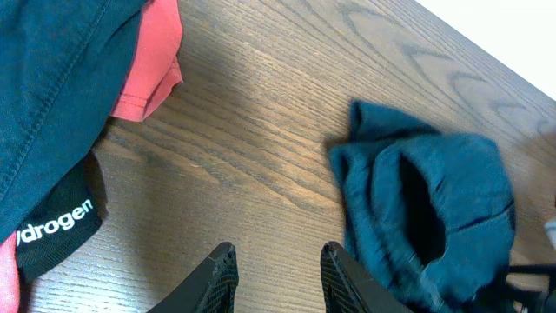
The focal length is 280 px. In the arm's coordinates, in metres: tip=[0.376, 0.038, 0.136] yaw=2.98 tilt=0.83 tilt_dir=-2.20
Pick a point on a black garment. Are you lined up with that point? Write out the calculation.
Black garment: at (61, 224)
Going straight down, the gripper lands at: (196, 241)
Gap right in the image ≈ -0.085 m
Gap up in the image ≈ 0.010 m
Image right, in the arm's axes = (cos(yaw), sin(yaw)) = (cos(2.98), sin(2.98)) = (-0.987, 0.161)
Image up, in the arm's axes = (-sin(yaw), cos(yaw)) = (-0.161, -0.987)
Move = gap right * image right + gap up * image up = -0.085 * (-0.987, 0.161) + 0.010 * (-0.161, -0.987) = (0.082, -0.024) m
Target = tip + move = (0.376, 0.038) + (0.082, -0.024) = (0.458, 0.014) m
Length of the move = sqrt(0.082^2 + (-0.024)^2) = 0.085 m
Lined up (within 0.02 m)? 0.085 >= 0.02, so no
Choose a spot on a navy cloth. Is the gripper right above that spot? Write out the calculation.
Navy cloth: at (423, 182)
Going straight down, the gripper lands at: (196, 241)
Gap right in the image ≈ 0.235 m
Gap up in the image ≈ 0.064 m
Image right, in the arm's axes = (cos(yaw), sin(yaw)) = (cos(2.98), sin(2.98)) = (-0.987, 0.161)
Image up, in the arm's axes = (-sin(yaw), cos(yaw)) = (-0.161, -0.987)
Move = gap right * image right + gap up * image up = 0.235 * (-0.987, 0.161) + 0.064 * (-0.161, -0.987) = (-0.242, -0.025) m
Target = tip + move = (0.376, 0.038) + (-0.242, -0.025) = (0.134, 0.013) m
Length of the move = sqrt((-0.242)^2 + (-0.025)^2) = 0.243 m
Lined up (within 0.02 m)? 0.243 >= 0.02, so no
